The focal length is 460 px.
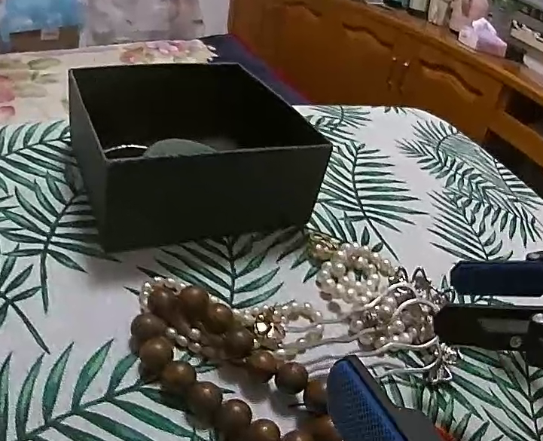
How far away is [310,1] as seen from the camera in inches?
70.78

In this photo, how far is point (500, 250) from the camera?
32.6cm

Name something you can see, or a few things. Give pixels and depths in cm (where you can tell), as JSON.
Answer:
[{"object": "wooden cabinet", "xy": [405, 59], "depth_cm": 150.1}, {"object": "black open box", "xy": [204, 166], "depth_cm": 22.1}, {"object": "brown wooden bead bracelet", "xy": [218, 370]}]

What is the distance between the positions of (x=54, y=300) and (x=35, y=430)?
6.9 centimetres

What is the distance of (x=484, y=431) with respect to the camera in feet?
0.640

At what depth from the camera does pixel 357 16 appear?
1626 mm

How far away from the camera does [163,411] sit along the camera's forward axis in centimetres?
16.7

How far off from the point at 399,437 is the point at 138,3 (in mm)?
2238

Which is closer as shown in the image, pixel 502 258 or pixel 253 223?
pixel 253 223

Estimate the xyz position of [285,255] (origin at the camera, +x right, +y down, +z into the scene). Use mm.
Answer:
(8, 20, 262)

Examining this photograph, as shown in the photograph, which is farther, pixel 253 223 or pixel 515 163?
pixel 515 163

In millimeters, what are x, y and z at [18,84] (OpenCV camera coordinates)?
(-626, -358, 1019)

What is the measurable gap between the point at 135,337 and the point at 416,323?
0.140 metres

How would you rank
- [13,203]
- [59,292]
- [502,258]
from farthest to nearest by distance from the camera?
[502,258] > [13,203] > [59,292]

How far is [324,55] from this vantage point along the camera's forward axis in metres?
1.812

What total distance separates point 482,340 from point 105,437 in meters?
0.151

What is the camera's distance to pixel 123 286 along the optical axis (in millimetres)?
214

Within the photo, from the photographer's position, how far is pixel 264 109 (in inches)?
12.34
